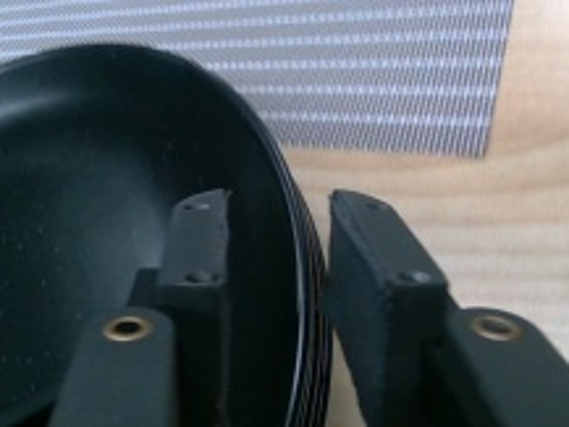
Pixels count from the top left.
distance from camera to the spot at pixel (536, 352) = 7.0 centimetres
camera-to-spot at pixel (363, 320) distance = 8.3 centimetres
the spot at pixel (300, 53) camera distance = 22.7 centimetres
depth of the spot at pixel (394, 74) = 20.5 centimetres
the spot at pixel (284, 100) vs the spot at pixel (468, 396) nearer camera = the spot at pixel (468, 396)
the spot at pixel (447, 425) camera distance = 7.1 centimetres
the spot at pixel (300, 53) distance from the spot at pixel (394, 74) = 4.2 centimetres
